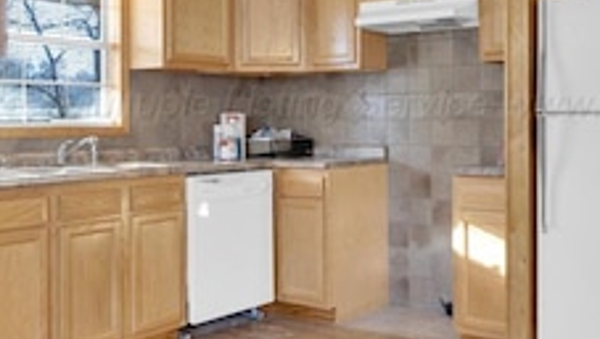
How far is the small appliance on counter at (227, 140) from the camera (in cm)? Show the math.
Opposite edges: (228, 111), (228, 163)
Actual size: about 31.9 cm
Size in pixels = 163 - 111 = 52 px
Focal length: about 800 px
Distance from the camera = focal length * actual size / size in pixels = 800 * 31.9 / 52 = 490.8 cm
